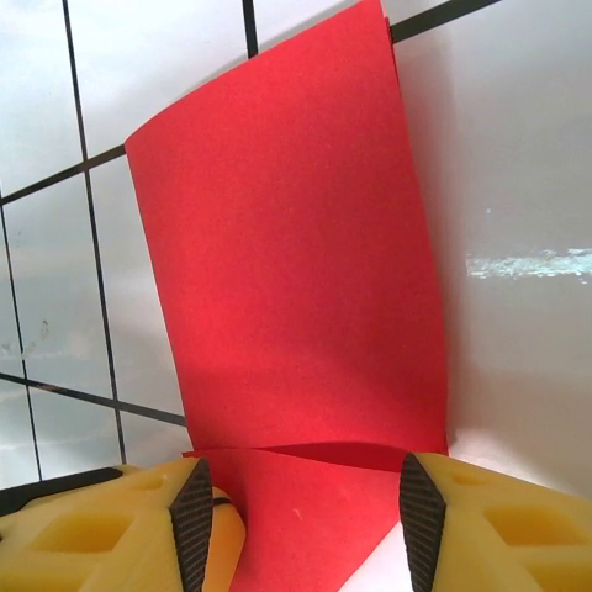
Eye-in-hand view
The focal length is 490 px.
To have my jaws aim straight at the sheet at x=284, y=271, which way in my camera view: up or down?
up

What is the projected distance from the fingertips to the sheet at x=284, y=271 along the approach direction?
0.050 m

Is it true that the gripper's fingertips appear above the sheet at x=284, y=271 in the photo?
no

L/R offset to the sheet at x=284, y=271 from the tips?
left by 0.005 m

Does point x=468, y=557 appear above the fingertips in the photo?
no

